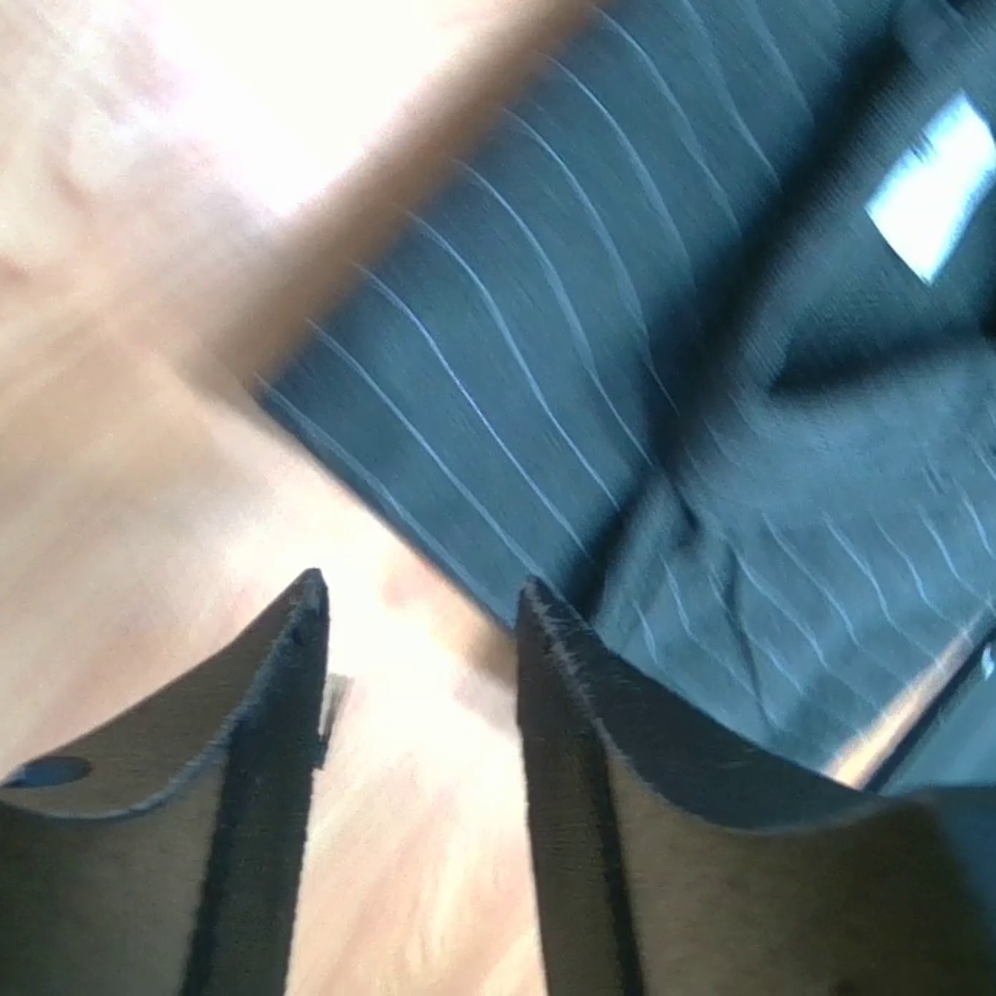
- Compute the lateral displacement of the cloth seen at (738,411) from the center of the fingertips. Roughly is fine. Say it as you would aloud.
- Right: three inches.
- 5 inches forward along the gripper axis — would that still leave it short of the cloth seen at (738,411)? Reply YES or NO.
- NO.
